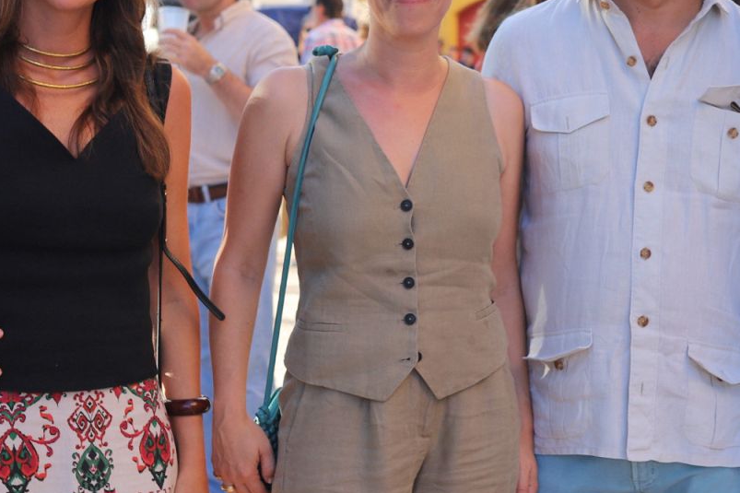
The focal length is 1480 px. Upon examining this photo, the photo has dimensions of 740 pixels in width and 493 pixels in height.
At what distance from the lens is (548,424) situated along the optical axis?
307 cm

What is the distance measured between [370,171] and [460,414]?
0.50 metres

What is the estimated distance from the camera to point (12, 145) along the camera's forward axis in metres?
2.70

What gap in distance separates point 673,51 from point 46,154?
1264 millimetres

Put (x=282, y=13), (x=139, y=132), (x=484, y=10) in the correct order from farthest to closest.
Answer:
(x=282, y=13), (x=484, y=10), (x=139, y=132)

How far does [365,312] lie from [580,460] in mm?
583

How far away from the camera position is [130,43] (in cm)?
288

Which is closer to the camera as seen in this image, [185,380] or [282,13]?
[185,380]

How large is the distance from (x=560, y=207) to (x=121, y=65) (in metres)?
0.92

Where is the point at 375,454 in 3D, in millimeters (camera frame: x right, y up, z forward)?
(12, -396, 2832)

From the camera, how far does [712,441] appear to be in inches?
117

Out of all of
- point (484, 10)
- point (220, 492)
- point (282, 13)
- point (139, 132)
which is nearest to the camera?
point (139, 132)

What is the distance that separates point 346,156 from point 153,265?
1.39ft

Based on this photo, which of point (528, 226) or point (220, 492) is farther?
point (220, 492)

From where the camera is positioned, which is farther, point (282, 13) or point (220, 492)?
point (282, 13)

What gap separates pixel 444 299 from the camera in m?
2.89

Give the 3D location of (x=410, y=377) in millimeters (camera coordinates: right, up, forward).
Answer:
(79, -251, 2848)

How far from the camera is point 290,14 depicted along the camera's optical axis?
22946 millimetres

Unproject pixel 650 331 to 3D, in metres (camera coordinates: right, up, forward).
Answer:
(0.57, -0.17, 2.98)

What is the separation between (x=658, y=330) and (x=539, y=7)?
782mm

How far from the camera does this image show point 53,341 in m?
2.74

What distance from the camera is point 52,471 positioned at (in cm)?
273

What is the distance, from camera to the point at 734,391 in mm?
2993
